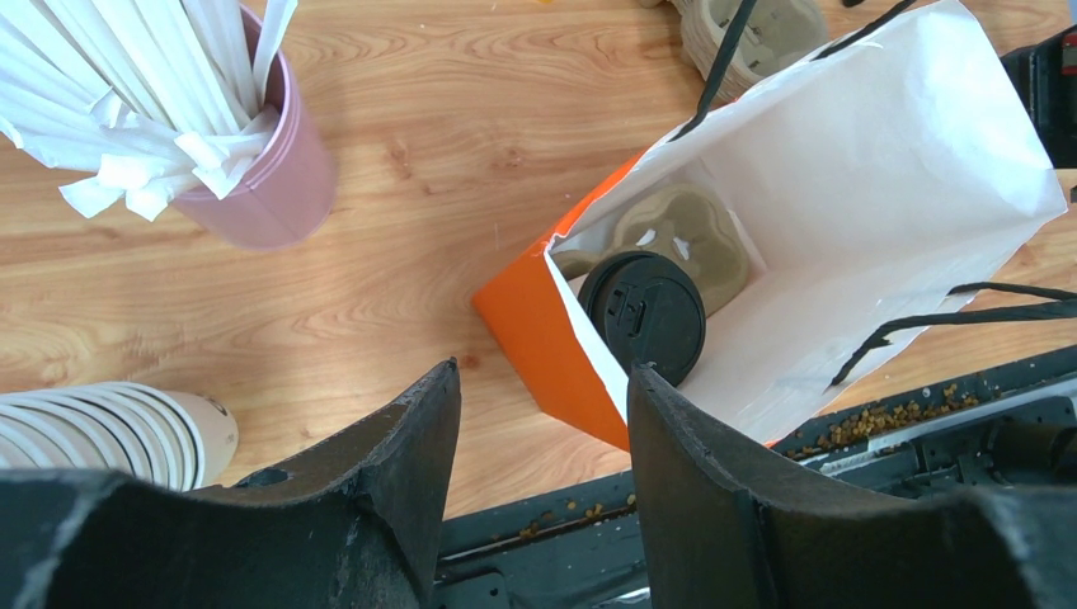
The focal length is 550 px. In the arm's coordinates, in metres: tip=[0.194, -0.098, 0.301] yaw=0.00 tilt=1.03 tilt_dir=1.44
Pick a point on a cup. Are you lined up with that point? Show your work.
Cup: at (271, 215)
Going straight down, the gripper lands at: (463, 376)
Error right in the image ≈ -0.126 m
Error up in the image ≈ 0.096 m
Image right, in the arm's axes = (cos(yaw), sin(yaw)) = (cos(0.00), sin(0.00)) = (1.000, 0.000)
Image up, in the arm's axes = (-sin(yaw), cos(yaw)) = (0.000, 1.000)
Move = error right · image right + error up · image up = -0.126 · (1.000, 0.000) + 0.096 · (0.000, 1.000) = (-0.126, 0.096) m
Goal = tip + move = (0.194, -0.098) + (-0.126, 0.096) = (0.068, -0.002) m
Distance to move = √((-0.126)² + 0.096²) = 0.158 m
Lined up (within 0.02 m)? 0.158 ≥ 0.02, so no
